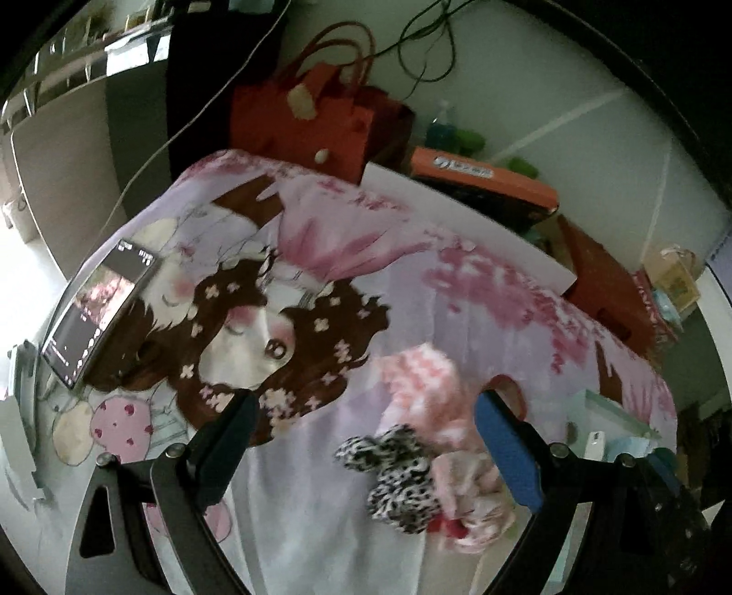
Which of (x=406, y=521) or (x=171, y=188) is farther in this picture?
(x=171, y=188)

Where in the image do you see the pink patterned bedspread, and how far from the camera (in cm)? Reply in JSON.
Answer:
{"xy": [320, 293], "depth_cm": 26.9}

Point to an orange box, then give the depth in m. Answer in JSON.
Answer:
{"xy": [484, 176], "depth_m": 0.348}

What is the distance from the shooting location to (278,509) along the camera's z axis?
6.09 inches

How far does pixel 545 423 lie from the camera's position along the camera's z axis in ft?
0.819

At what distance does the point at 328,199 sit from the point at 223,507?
1.221 feet

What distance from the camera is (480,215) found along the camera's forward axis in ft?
1.293

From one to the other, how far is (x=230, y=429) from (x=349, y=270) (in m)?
0.233

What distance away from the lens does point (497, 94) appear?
44.2 centimetres

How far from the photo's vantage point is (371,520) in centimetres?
16.4

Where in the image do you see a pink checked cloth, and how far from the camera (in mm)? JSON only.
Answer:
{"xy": [425, 380], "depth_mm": 204}

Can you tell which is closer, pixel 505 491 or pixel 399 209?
pixel 505 491

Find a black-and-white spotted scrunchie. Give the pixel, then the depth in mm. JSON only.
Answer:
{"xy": [398, 471], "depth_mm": 160}

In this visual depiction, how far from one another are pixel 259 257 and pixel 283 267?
0.095ft

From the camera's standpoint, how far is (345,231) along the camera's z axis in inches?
13.08

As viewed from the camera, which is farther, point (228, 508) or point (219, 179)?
point (219, 179)

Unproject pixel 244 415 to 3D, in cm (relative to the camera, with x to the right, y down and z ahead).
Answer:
(-4.4, 3.7, 9.3)

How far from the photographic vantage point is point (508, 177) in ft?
1.128

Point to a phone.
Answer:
[95,311]

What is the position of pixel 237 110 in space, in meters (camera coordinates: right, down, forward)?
(-0.236, -0.379, 0.380)

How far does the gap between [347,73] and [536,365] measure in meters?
0.531

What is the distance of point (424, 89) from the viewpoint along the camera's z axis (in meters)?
0.490
